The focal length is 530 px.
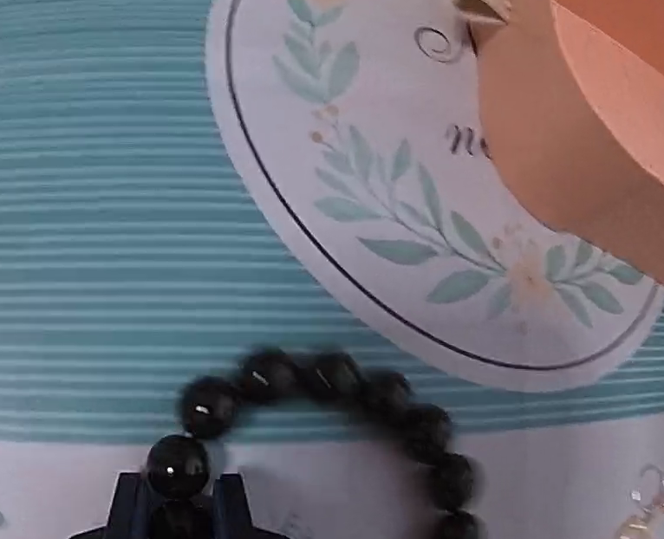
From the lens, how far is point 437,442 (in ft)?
0.45

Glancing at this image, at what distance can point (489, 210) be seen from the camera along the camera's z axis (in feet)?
0.57

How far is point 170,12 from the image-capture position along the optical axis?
16.0 centimetres

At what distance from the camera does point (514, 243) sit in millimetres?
172

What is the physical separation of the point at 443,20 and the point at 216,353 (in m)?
0.15

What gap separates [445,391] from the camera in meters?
0.15

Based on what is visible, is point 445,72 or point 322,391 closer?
point 322,391

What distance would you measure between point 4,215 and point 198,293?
0.06 meters

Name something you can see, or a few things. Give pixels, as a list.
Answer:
- tray [585,146]
- black bead bracelet [446,477]

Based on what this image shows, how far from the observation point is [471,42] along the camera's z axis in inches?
7.64

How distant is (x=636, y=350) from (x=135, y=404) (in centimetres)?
17.7

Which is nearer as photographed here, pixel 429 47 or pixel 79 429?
pixel 79 429

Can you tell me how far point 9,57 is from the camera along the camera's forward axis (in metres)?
0.14

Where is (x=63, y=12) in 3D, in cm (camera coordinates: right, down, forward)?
(-8.2, -9.1, 15.0)

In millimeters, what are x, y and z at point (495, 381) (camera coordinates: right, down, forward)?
(51, 32, 156)

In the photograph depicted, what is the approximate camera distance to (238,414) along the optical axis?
0.424 feet

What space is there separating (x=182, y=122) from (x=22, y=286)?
2.59 inches
